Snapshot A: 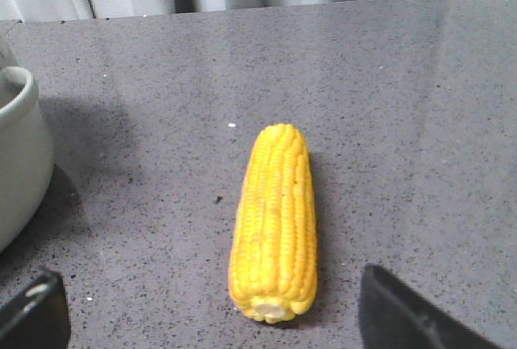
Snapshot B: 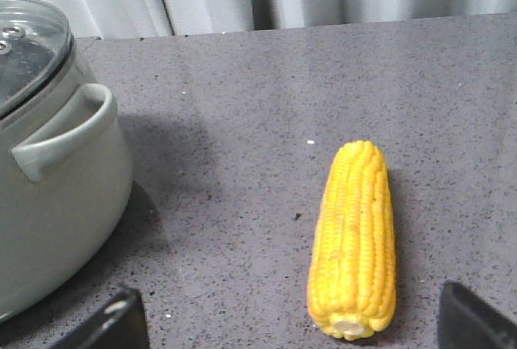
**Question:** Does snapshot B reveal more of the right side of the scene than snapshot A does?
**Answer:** no

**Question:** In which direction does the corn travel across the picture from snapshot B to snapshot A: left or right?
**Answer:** left

